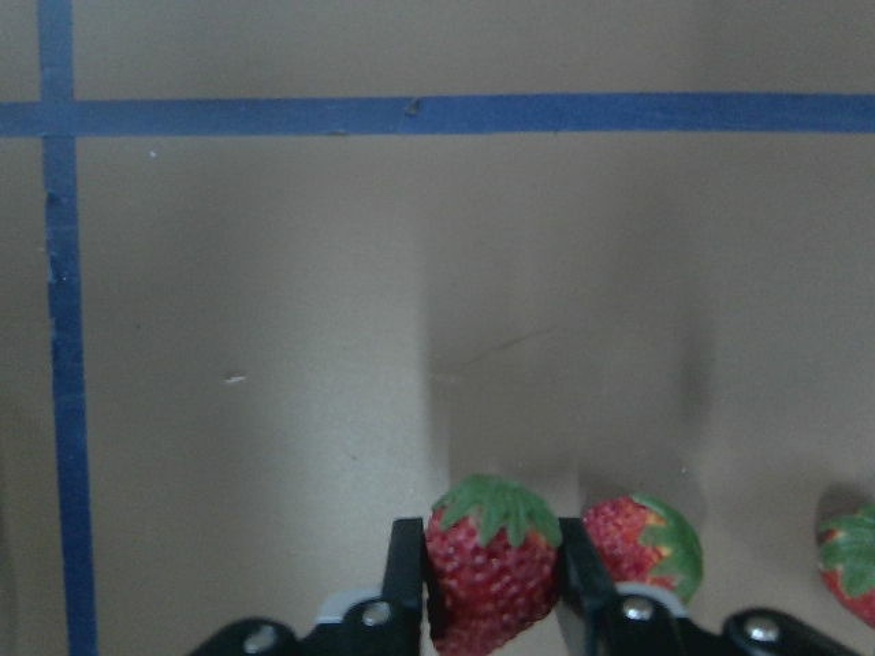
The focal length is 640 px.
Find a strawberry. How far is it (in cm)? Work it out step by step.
Pixel: (494, 536)
Opposite edges: (431, 565), (555, 565)
Span in the image = 555 - 431 = 124 px
True span ≈ 2.8 cm
Depth = focal length * true span / span in the image = 640 * 2.8 / 124 = 14.5 cm
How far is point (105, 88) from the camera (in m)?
0.17
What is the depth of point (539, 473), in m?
0.18
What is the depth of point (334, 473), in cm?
18.3
